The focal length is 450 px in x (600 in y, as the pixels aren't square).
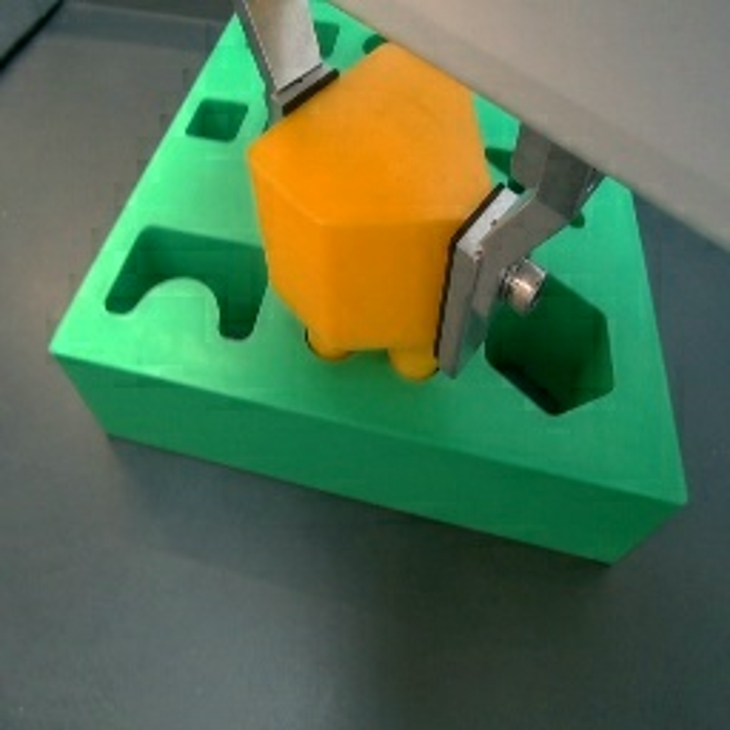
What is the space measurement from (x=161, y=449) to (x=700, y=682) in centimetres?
22.7

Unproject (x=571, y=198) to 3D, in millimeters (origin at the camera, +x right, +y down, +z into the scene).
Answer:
(42, -25, 87)

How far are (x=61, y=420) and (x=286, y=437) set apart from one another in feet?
0.384

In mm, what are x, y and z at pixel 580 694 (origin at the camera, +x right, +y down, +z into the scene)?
(82, 91, 161)

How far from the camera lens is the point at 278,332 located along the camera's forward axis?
0.169m

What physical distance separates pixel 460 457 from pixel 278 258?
78mm

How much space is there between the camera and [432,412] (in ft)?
0.507

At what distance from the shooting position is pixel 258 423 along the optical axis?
16.6cm

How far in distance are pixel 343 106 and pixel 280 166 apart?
0.027m

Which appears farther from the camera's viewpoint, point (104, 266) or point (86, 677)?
point (104, 266)

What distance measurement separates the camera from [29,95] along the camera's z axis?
0.319 meters

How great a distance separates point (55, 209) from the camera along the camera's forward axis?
267 mm

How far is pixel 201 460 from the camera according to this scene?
198 mm

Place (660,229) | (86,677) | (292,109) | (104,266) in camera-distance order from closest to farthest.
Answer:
(292,109) → (86,677) → (104,266) → (660,229)

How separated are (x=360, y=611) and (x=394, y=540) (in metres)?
0.026

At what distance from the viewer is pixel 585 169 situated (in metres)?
0.083

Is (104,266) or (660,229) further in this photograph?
(660,229)

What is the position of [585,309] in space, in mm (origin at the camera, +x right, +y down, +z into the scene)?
(93, -17, 180)

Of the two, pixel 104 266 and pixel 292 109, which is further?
pixel 104 266

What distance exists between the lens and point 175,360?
16.2 centimetres

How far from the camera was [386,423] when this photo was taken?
0.152 metres

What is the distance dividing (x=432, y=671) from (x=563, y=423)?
0.272 feet

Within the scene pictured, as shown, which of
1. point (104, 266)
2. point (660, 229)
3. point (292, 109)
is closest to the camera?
point (292, 109)
